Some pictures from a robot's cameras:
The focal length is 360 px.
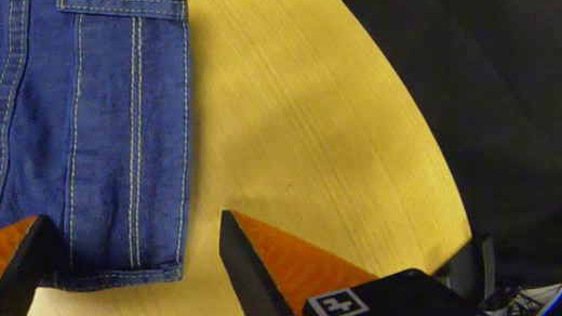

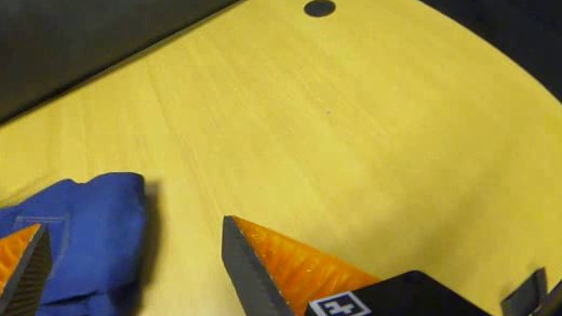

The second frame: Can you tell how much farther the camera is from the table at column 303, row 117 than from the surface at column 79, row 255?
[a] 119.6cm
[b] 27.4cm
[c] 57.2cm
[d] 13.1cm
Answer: [d] 13.1cm
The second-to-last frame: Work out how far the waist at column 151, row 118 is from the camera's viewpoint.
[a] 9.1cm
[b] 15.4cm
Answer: [b] 15.4cm
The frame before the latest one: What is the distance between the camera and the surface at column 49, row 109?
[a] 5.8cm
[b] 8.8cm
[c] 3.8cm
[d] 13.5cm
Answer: [d] 13.5cm
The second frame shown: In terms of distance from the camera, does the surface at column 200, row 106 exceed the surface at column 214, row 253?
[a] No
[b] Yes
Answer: [b] Yes
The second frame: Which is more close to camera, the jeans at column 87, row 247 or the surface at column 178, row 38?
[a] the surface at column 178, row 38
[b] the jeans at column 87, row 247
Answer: [b] the jeans at column 87, row 247
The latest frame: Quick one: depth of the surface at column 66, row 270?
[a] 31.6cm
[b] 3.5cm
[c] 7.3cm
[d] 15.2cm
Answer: [a] 31.6cm
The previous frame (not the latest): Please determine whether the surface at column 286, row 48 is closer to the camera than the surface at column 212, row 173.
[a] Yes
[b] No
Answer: [b] No
